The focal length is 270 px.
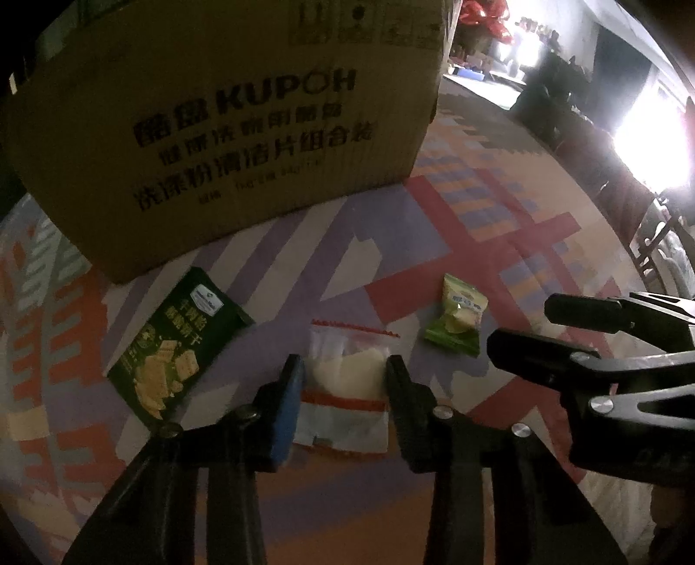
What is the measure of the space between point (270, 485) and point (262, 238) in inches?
5.45

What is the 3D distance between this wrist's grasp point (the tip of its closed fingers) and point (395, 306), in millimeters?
42

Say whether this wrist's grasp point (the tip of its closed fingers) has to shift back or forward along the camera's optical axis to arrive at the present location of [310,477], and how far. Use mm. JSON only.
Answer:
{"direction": "back", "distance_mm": 29}

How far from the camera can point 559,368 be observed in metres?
0.067

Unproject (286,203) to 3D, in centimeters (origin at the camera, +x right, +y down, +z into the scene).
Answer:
(-3.6, -5.7, 15.6)

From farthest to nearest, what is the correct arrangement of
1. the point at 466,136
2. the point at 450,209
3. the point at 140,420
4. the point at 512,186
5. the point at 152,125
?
1. the point at 466,136
2. the point at 512,186
3. the point at 450,209
4. the point at 140,420
5. the point at 152,125

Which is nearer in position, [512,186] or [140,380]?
[140,380]

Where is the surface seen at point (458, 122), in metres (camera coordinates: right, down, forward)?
(0.144, -0.217, 0.261)

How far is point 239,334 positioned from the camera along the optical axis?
0.427 feet

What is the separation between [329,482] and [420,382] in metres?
0.066

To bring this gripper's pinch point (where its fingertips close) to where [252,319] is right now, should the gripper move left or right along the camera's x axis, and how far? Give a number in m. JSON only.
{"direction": "left", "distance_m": 0.048}

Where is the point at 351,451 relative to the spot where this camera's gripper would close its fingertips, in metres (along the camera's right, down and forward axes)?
(0.003, 0.036, -0.024)

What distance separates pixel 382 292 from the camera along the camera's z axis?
147 millimetres

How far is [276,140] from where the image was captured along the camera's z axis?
11.2 centimetres

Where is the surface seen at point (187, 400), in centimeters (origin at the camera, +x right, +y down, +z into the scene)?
(-8.0, 5.3, 11.2)

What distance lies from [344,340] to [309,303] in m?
0.030

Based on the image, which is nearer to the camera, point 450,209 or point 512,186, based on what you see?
point 450,209

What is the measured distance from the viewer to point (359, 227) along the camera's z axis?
6.53 inches

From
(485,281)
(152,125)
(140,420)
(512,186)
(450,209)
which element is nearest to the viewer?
(152,125)

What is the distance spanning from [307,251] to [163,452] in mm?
128

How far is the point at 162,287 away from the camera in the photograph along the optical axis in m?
0.138

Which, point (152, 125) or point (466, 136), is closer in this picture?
point (152, 125)

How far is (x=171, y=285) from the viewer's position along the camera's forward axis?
139mm

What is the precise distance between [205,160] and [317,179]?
6.9 centimetres

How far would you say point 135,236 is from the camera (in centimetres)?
11.2

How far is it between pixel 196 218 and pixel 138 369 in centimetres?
8.9

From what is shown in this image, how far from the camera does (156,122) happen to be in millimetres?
71
